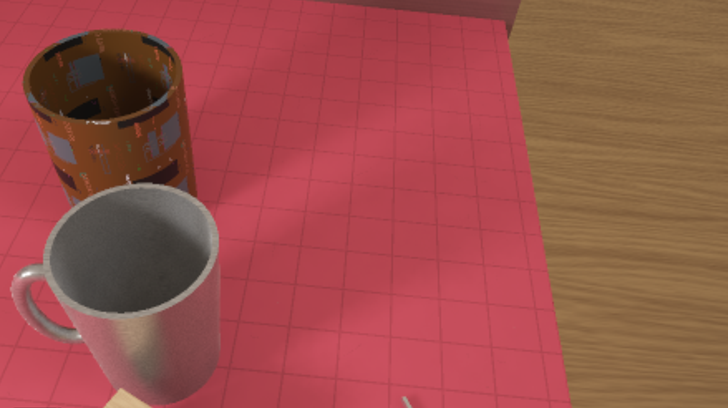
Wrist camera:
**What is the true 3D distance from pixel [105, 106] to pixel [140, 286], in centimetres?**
Roughly 15.6 cm

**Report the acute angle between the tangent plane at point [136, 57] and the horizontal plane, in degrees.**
Roughly 89°

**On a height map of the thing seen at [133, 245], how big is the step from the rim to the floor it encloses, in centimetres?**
Roughly 11.6 cm

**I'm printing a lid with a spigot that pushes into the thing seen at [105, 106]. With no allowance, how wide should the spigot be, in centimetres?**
Roughly 9.3 cm

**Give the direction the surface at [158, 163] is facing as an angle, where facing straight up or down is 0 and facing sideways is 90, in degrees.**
Roughly 89°

